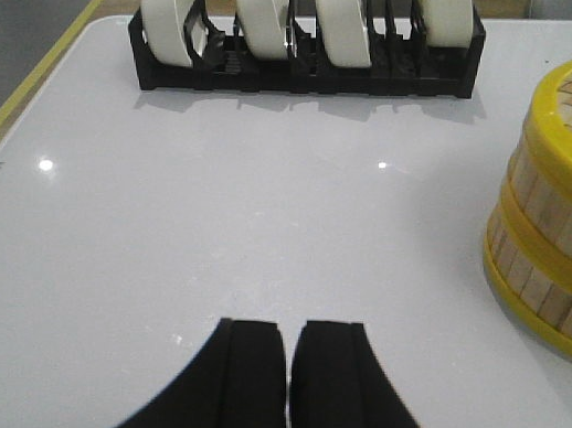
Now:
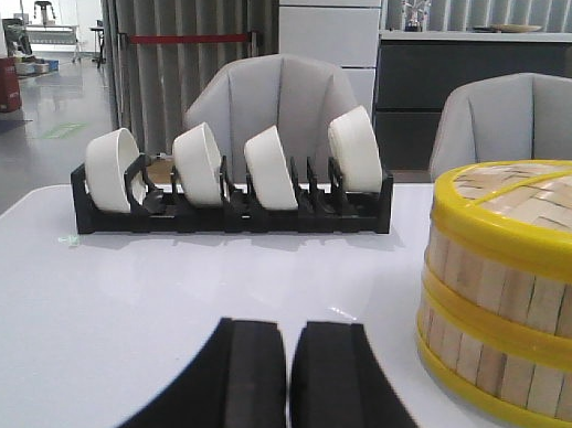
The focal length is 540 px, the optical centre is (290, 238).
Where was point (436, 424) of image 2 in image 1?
[491, 347]
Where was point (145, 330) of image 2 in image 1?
[214, 219]
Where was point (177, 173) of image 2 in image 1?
[239, 22]
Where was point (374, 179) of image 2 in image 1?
[463, 33]
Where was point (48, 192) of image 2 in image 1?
[104, 27]
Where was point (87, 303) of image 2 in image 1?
[157, 183]
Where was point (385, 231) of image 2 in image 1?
[467, 95]
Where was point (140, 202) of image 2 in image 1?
[201, 53]
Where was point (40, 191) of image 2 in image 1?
[100, 23]
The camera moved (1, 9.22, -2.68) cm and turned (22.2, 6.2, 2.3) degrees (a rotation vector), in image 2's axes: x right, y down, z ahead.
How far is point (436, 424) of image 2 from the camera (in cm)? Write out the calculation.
Match in image 1: (491, 347)
Lens distortion: small
Without the rotation = (491, 347) rotated by (-22.2, -6.2, -2.3) degrees = (463, 579)
Disparity in y = 579 - 424 = 155 px
Pixels from centre = 579 - 238 = 341 px
Depth = (focal length * move down - pixels from centre * move ahead) / disparity = (540 * 9.22 - 341 * (-2.68)) / 155 = (4978.8 - (-913.88)) / 155 = 5892.68 / 155 = 38.0 cm
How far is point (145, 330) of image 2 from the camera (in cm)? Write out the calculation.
Match in image 1: (214, 219)
Lens distortion: small
Without the rotation = (214, 219) rotated by (-22.2, -6.2, -2.3) degrees = (149, 444)
Disparity in y = 444 - 330 = 114 px
Pixels from centre = 444 - 238 = 206 px
Depth = (focal length * move down - pixels from centre * move ahead) / disparity = (540 * 9.22 - 206 * (-2.68)) / 114 = (4978.8 - (-552.08)) / 114 = 5530.88 / 114 = 48.5 cm
